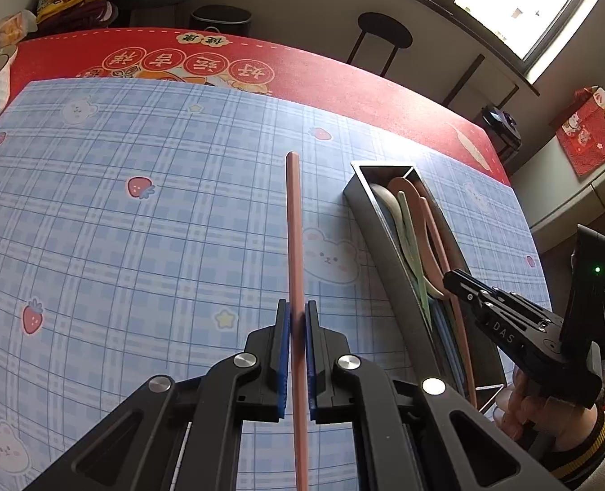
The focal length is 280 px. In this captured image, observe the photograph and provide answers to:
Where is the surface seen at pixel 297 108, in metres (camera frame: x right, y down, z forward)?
(-0.006, -0.185, 0.343)

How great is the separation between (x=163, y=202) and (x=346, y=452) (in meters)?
0.27

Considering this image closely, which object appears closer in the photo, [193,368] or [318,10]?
[193,368]

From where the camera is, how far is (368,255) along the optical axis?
0.889 ft

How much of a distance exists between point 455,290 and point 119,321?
0.28m

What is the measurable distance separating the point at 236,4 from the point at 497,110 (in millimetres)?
1296

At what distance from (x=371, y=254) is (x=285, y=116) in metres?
0.20

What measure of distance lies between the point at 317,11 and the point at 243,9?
12.20 inches

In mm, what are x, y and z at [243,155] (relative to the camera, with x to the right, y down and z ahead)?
(-62, -94, 277)

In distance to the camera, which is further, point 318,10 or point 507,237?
point 318,10

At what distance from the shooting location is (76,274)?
0.17 m

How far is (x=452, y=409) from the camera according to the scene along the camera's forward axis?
56 mm

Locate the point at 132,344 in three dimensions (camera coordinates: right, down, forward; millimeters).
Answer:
(-125, 75, 168)

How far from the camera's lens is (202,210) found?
0.769 feet

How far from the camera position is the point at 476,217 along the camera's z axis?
0.37 metres

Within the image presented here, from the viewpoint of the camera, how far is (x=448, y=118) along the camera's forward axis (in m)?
0.52

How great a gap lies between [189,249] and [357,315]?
15.6 cm

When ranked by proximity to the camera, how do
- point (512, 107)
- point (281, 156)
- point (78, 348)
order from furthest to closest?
point (512, 107), point (281, 156), point (78, 348)

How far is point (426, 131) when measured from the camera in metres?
0.44

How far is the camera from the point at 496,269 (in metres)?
0.34

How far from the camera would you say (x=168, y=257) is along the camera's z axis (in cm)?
20.6

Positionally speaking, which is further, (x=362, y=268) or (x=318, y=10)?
(x=318, y=10)

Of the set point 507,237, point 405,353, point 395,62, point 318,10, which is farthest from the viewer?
point 395,62
